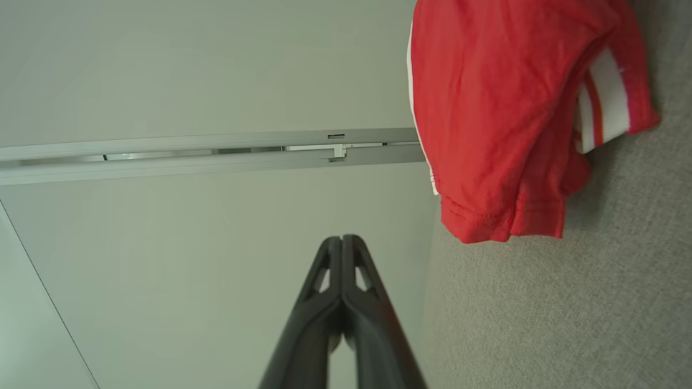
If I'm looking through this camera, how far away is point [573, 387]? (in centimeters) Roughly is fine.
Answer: Roughly 17 centimeters.
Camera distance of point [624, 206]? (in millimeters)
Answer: About 149 millimeters.
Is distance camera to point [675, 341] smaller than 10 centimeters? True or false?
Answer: false
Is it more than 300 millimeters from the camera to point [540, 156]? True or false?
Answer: false
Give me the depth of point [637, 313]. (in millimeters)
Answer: That's 142 millimeters.
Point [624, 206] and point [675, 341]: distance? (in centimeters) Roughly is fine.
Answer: Approximately 5 centimeters.
